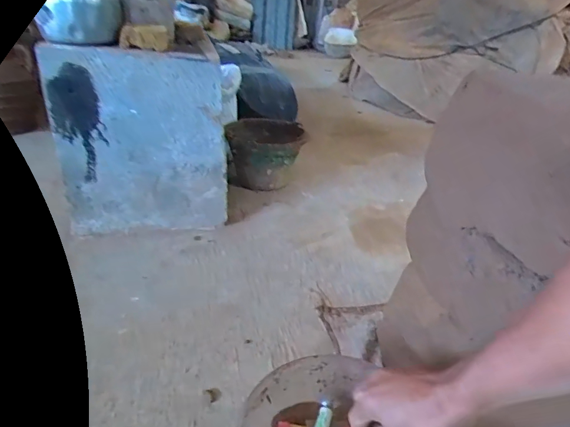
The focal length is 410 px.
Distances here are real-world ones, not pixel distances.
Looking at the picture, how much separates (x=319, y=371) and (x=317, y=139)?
4.092 feet

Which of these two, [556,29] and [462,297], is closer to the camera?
[462,297]

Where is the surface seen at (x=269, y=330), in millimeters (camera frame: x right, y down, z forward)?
(-28, 214, 752)

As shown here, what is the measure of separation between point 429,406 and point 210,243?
26.63 inches

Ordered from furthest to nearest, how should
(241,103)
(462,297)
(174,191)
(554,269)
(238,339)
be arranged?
(241,103)
(174,191)
(238,339)
(462,297)
(554,269)

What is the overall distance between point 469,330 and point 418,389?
0.463 ft

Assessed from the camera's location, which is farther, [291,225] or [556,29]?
[556,29]

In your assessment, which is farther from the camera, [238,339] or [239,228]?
[239,228]

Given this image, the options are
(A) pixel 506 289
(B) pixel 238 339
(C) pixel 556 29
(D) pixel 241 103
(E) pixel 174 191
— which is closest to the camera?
(A) pixel 506 289

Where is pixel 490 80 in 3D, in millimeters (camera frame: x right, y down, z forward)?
(239, -154, 480)

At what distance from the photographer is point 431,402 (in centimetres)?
40.0

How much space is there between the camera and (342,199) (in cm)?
120.6

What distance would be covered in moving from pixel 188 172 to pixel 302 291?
380 millimetres

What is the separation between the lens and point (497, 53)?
6.055ft

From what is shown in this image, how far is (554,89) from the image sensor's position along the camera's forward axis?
433 millimetres

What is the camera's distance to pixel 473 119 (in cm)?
47.8

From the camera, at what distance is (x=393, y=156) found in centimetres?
159.3

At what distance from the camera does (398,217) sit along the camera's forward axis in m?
1.16

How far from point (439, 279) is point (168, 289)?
53.5cm

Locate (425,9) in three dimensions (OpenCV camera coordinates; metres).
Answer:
(0.636, -0.927, 1.873)

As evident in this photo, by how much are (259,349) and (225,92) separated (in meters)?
0.85

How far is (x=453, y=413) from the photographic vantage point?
380 millimetres

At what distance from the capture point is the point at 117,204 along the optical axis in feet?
3.16
